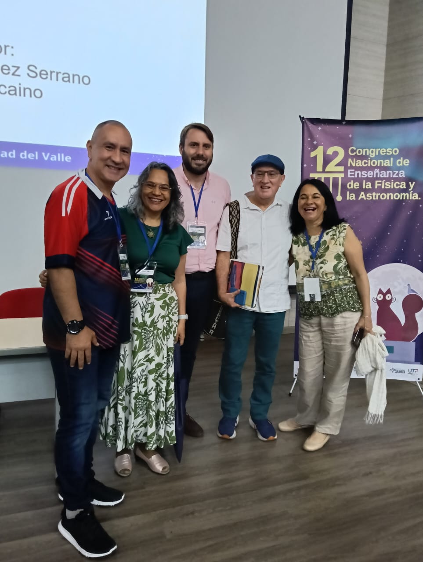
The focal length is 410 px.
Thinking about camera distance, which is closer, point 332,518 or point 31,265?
point 332,518

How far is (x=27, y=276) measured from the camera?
3.26 metres

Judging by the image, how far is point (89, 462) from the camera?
165 centimetres

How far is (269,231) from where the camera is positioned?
2.16m

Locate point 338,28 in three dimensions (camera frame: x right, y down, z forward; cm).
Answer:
(126, -249, 402)

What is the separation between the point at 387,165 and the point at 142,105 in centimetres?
192

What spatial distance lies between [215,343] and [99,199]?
302 centimetres

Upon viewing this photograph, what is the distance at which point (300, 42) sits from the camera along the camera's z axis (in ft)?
12.9

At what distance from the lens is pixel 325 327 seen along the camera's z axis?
2240mm

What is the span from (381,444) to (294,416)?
547 millimetres

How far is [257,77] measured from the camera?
3.88 meters

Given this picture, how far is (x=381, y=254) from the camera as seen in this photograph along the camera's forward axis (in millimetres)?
3037

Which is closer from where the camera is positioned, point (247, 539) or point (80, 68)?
point (247, 539)

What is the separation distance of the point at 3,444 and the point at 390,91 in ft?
17.1

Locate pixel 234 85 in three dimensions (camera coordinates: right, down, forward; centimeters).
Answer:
(22, -183, 382)

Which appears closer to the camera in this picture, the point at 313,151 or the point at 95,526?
the point at 95,526

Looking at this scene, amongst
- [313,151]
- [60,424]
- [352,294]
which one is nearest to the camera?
[60,424]

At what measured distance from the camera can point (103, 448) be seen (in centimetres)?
226

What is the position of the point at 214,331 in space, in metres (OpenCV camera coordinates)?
(0.02, 0.29, 2.31)

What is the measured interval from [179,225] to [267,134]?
2.51 metres

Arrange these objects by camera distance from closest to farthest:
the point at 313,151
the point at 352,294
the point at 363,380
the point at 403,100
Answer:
1. the point at 352,294
2. the point at 313,151
3. the point at 363,380
4. the point at 403,100

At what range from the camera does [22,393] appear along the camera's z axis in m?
1.82

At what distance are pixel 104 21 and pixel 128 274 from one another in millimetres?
2454
